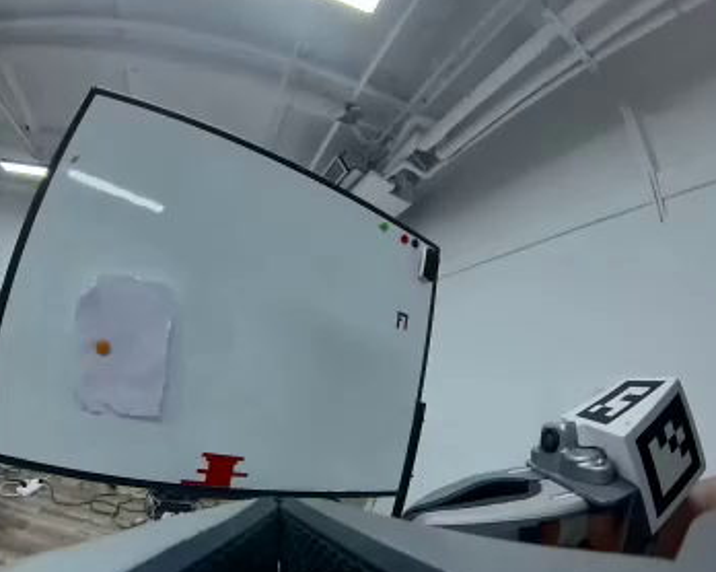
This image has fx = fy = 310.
(1) Let me know the depth of the point at (256, 418). (Unit: millimetres)
Solution: around 686mm
(2) Let me know the depth of the point at (451, 363). (Unit: millimetres)
Solution: around 2216mm
(3) Let me know the depth of the point at (219, 217). (Unit: millimetres)
Solution: around 726mm
(4) Let me know the depth of the point at (171, 472). (Unit: millimetres)
Solution: around 530mm
(5) Let me know the depth of the point at (433, 435). (Unit: millimetres)
Solution: around 2098mm
(6) Let me know the depth of the point at (7, 334). (Unit: millimetres)
Solution: around 375mm
(7) What is the distance between the camera and the point at (17, 546) (millimetres)?
Solution: around 586mm
